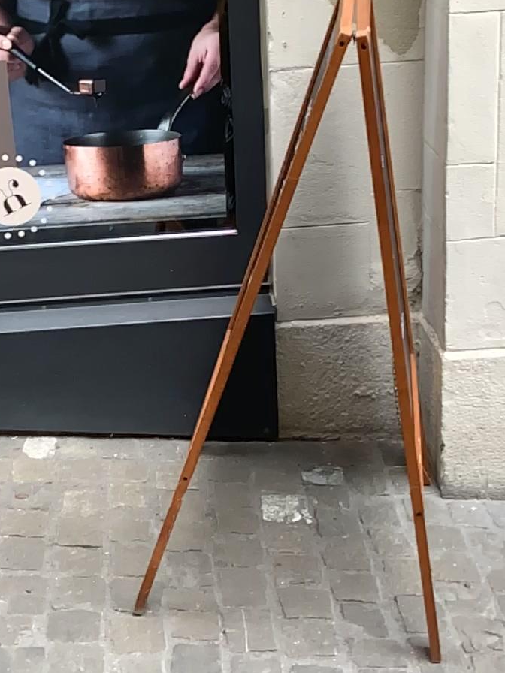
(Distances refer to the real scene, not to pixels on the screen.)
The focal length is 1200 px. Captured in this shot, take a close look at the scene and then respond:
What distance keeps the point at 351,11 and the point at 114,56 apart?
2.43 ft

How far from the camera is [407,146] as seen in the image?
8.12 ft

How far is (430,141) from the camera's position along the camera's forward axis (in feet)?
8.09

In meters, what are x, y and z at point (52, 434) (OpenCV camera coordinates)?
(-0.47, 0.23, 2.83)

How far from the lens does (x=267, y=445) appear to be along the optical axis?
2.90 meters

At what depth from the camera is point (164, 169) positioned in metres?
2.69

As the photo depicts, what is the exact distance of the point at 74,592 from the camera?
7.74 ft

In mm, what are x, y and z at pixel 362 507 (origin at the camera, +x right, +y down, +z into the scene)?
(239, 371, 2696)

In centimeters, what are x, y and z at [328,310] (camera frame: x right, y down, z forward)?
(17, -6, 278)

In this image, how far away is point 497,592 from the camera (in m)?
2.49

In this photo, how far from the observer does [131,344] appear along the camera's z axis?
280 cm

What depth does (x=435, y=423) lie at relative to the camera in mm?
2688

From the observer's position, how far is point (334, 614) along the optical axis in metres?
2.37
